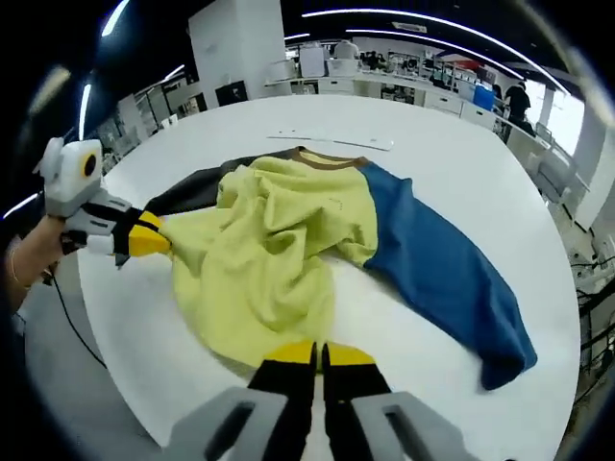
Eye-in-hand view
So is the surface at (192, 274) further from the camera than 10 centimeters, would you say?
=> Yes.
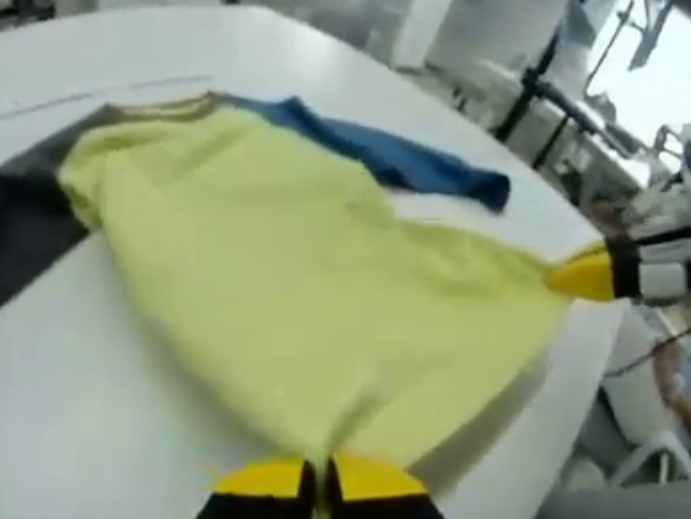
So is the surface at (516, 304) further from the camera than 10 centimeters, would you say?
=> Yes.
